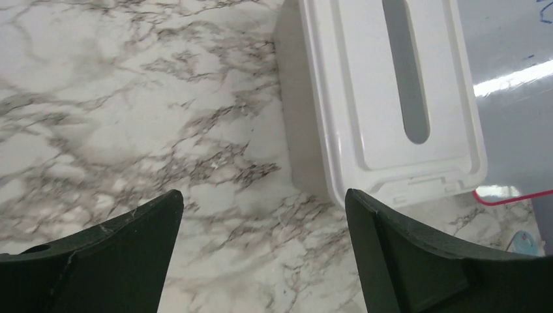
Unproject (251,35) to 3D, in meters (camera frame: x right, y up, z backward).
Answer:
(-0.040, 0.180, -0.407)

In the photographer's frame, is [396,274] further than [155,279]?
No

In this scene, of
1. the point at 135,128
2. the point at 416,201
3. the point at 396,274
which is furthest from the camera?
the point at 135,128

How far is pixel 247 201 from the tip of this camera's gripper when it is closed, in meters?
0.23

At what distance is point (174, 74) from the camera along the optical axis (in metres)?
0.36

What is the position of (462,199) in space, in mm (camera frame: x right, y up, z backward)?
(347, -74, -528)

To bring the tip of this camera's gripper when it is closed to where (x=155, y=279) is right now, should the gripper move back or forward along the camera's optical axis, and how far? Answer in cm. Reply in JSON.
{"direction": "back", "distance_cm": 3.5}

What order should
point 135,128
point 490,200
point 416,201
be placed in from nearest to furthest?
point 416,201
point 135,128
point 490,200

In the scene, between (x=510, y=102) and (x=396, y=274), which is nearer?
(x=396, y=274)

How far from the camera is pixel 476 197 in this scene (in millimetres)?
491

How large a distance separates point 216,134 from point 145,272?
0.28 meters

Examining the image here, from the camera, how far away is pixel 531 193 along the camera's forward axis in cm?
46.1

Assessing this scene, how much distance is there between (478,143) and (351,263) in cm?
23.6

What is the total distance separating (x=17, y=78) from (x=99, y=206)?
16.2cm

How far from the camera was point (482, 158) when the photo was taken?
327mm

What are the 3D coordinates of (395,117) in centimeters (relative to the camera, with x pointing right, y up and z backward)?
(11.8, 4.3, -28.4)

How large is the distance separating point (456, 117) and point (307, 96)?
17.1cm

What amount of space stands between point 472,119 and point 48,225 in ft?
1.60

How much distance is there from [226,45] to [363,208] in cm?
34.3

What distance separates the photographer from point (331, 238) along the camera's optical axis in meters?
0.42

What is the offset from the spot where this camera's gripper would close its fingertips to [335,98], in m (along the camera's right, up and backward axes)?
(0.060, 0.076, -0.115)

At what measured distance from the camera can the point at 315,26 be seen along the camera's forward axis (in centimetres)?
27.2

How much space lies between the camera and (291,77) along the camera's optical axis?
0.37 metres

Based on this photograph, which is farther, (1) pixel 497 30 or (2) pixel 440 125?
(1) pixel 497 30

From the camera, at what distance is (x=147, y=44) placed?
0.35 meters

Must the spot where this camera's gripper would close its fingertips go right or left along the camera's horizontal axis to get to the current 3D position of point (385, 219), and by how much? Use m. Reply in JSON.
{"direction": "right", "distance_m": 0.045}

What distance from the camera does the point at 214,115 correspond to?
14.74 inches
